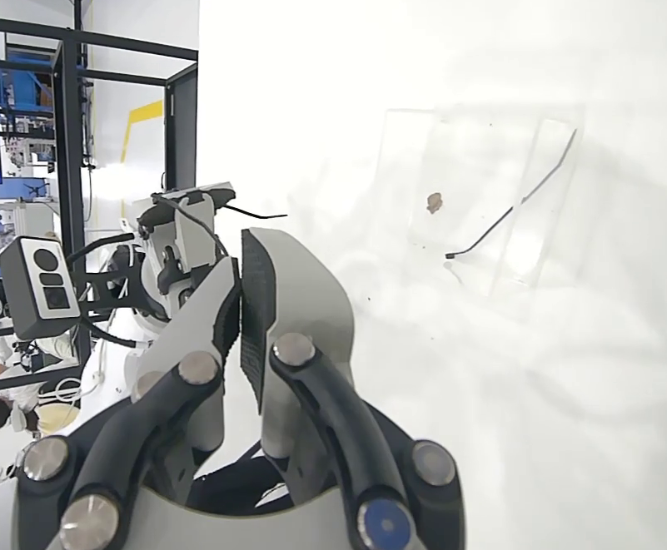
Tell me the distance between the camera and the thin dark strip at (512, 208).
25.0 cm
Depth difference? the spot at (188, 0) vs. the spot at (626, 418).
136.9 cm
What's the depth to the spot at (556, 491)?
25.8 cm
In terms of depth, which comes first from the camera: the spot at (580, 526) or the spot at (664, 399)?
the spot at (664, 399)
